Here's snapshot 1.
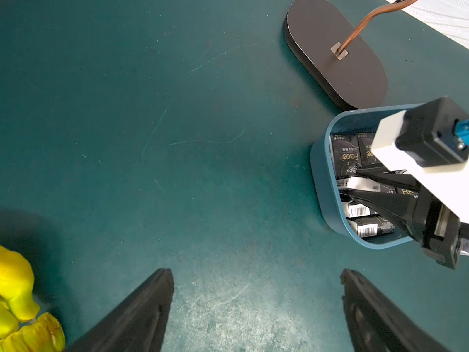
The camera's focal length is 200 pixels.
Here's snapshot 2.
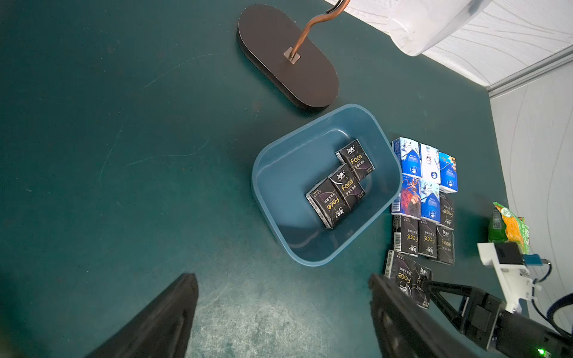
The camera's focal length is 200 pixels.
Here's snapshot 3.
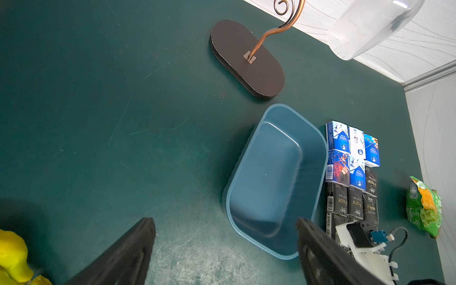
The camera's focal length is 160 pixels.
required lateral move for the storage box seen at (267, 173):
right
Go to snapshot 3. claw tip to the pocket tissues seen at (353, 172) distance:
17.1in
